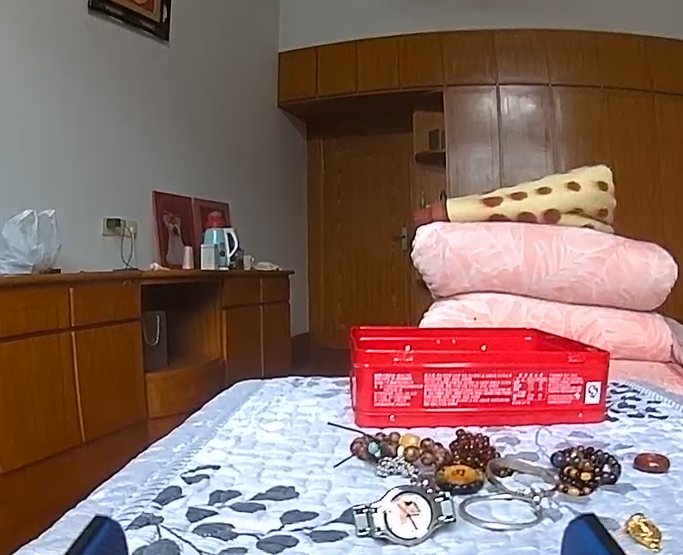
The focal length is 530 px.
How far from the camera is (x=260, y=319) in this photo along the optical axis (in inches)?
117.07

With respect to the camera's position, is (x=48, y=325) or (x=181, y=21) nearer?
(x=48, y=325)

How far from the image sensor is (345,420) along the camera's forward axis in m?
0.48

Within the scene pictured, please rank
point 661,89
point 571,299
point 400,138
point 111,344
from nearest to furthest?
point 571,299
point 111,344
point 661,89
point 400,138

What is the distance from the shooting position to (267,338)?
3039 mm

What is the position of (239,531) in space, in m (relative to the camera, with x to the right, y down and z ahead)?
(-0.056, 0.134, 0.255)

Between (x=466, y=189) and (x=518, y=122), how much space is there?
2.120 ft

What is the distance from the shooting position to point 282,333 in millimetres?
3235

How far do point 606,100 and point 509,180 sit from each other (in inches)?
38.77

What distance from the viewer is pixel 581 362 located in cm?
45.0

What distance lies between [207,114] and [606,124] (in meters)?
2.74

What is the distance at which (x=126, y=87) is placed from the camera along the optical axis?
2571mm

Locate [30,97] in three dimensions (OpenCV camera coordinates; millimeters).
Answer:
(-1349, -857, 1956)

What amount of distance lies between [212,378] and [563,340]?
2043mm

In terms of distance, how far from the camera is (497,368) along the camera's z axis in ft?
1.47

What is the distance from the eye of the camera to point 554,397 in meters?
0.45

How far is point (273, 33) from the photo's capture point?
4151mm

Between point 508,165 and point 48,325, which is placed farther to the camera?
point 508,165

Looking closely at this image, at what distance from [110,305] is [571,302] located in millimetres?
1557

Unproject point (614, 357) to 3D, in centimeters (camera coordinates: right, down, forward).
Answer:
(64.4, 16.7, 111.9)

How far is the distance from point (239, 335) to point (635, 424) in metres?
2.45

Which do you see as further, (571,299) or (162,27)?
(162,27)

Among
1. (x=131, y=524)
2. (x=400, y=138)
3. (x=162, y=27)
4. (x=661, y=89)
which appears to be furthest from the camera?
(x=400, y=138)
